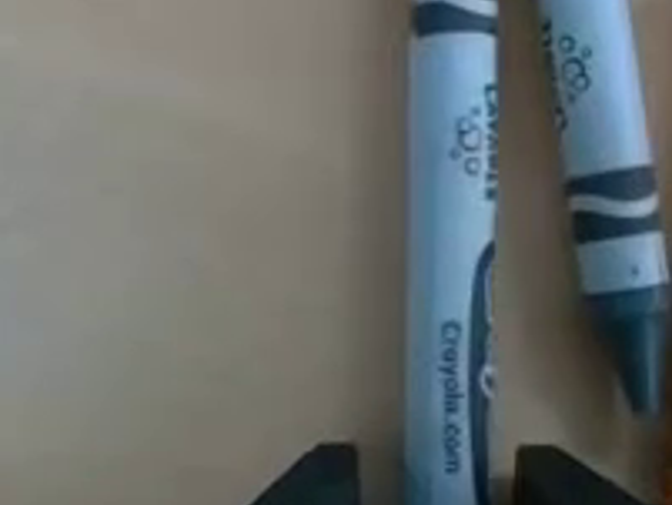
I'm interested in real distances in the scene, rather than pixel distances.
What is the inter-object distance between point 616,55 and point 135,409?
5.6cm

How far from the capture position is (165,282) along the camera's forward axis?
10.4 cm

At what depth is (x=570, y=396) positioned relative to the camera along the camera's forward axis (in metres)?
0.106

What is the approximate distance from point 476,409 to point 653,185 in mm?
27

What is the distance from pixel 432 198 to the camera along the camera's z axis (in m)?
0.100

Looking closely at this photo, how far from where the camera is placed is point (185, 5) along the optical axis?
4.12 inches

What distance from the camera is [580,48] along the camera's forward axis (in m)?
0.101

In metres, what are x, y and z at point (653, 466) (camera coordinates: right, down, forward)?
(0.032, 0.021, 0.106)

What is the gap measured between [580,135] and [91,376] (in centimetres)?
5.2

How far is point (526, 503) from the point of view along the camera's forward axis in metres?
0.093

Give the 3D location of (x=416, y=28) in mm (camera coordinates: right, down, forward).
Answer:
(7, -21, 102)

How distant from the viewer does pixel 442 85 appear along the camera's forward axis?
0.330 ft

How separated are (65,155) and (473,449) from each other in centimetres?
4.8

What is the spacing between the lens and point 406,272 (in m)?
0.105

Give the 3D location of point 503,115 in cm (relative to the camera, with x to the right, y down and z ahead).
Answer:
(1.6, -1.3, 10.6)

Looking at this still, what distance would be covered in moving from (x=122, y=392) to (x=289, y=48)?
0.120 ft

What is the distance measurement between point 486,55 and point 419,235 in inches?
0.70

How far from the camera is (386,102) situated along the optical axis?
10.5 centimetres
